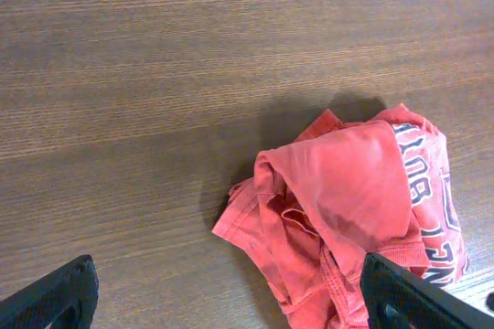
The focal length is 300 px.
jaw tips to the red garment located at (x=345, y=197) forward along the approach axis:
12 cm
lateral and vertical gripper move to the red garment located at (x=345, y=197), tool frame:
9 cm right and 5 cm down
